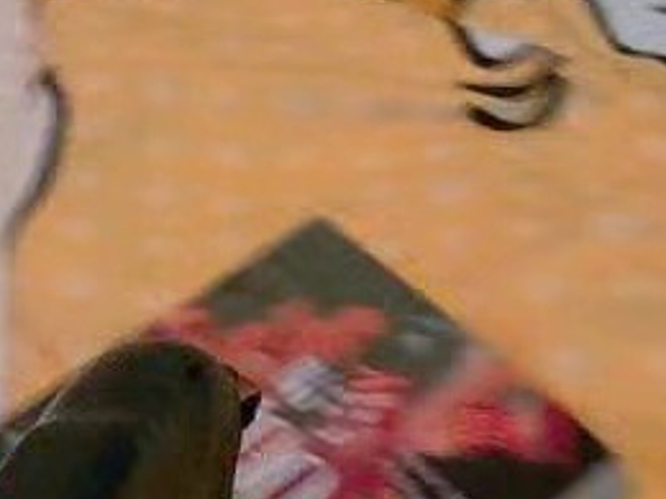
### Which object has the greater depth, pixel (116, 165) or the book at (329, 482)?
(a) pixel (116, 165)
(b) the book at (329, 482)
a

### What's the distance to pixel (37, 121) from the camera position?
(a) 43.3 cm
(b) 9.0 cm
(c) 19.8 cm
a

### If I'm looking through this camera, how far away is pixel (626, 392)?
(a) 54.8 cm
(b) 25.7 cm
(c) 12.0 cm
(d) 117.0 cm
b

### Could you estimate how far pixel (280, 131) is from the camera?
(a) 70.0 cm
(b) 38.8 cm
b

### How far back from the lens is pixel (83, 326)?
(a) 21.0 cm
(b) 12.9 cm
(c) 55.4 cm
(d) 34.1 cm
d

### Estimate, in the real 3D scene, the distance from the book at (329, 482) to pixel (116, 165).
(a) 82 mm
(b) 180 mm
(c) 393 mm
b

